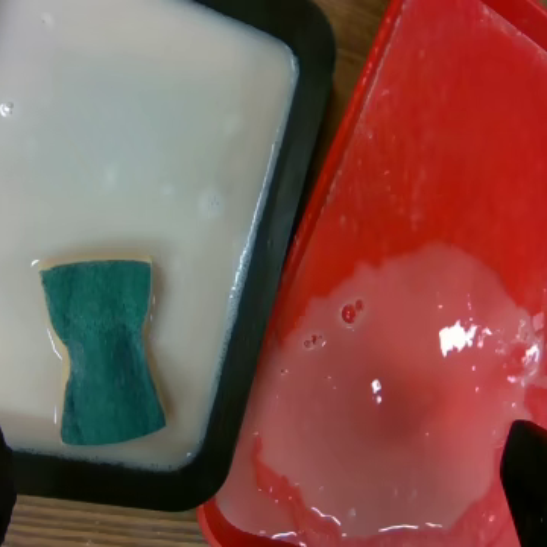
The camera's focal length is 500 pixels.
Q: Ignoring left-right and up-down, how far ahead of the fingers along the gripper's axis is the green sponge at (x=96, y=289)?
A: Something like 14.6 centimeters.
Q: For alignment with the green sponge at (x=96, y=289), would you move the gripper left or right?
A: Confirmed: left.
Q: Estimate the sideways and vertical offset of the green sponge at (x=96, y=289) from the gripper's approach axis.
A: Move 8.0 centimeters left and 4.3 centimeters down.
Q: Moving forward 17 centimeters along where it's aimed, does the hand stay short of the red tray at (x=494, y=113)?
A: Yep
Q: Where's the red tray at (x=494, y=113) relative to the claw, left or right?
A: The answer is right.
